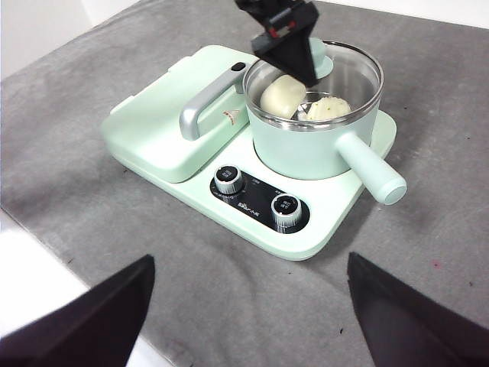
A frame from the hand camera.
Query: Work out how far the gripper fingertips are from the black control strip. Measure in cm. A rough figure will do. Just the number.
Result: 28
